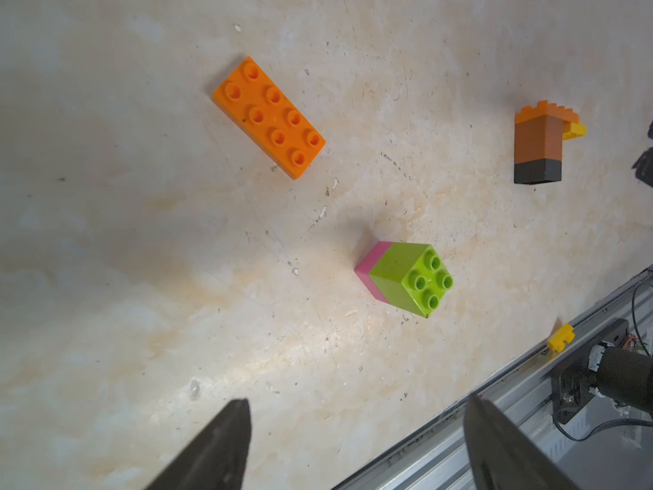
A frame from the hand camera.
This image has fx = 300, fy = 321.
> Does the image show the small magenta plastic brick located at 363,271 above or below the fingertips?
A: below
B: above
B
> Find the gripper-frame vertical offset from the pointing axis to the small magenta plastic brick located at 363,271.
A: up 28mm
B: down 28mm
B
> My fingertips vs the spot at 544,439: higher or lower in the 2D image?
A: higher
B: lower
A
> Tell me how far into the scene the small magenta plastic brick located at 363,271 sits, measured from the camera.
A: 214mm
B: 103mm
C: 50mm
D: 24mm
A
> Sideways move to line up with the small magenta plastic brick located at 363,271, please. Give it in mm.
right 9mm
